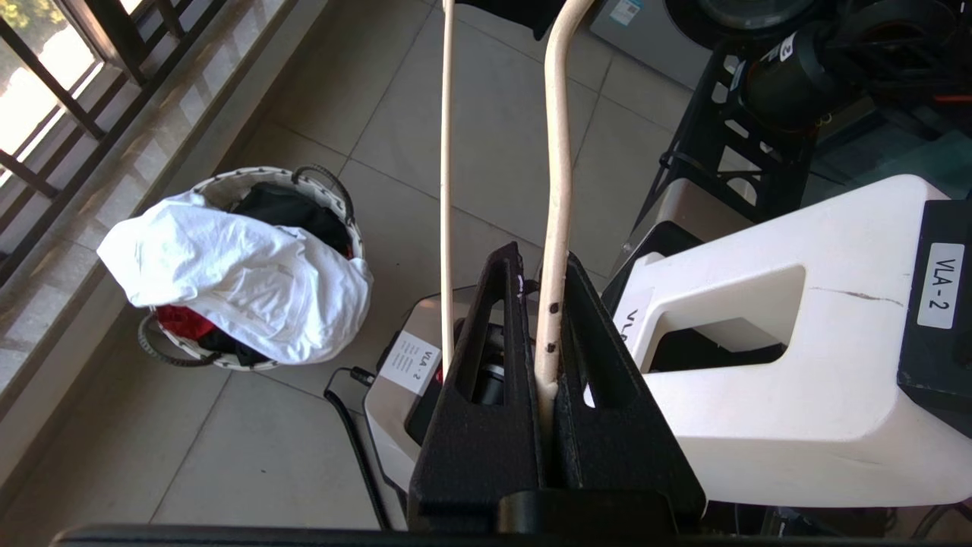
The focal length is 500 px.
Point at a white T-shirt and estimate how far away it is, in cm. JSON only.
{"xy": [236, 277], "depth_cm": 78.8}
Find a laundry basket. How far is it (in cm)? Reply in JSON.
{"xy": [334, 197], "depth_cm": 91.9}
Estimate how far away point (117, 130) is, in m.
0.886
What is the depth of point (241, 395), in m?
1.120
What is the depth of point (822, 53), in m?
0.442
